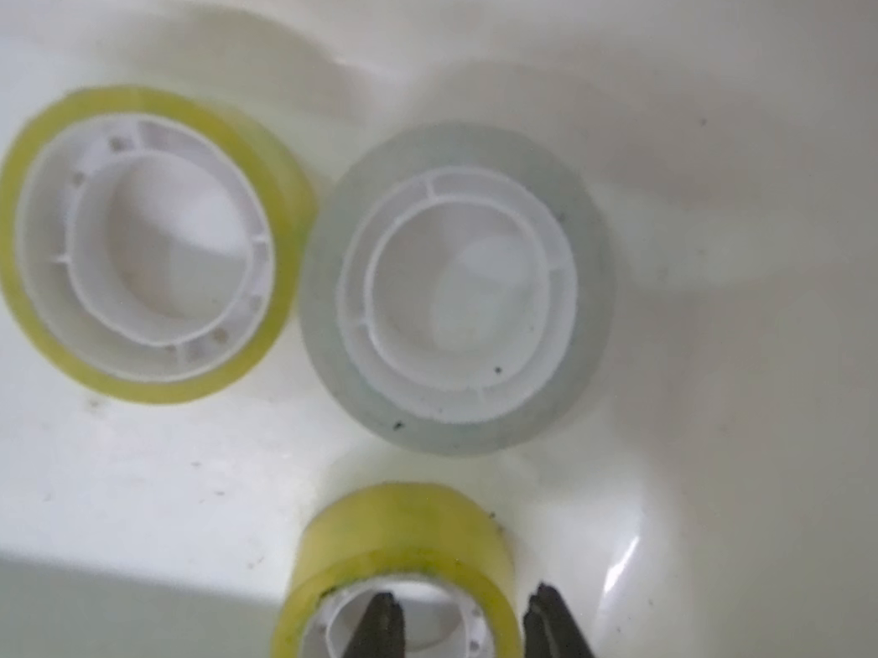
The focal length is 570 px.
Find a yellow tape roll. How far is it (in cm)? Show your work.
Location: (150, 354)
Edge pixels: (107, 394), (180, 96)
Size in the image = √((180 − 107)² + (394 − 96)²) = 307 px
Real size ≈ 4.2 cm
Distance = focal length × real size / size in the image = 570 × 4.2 / 307 = 7.8 cm
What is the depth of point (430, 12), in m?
0.09
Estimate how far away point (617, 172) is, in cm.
9.6
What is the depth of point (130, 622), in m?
0.12
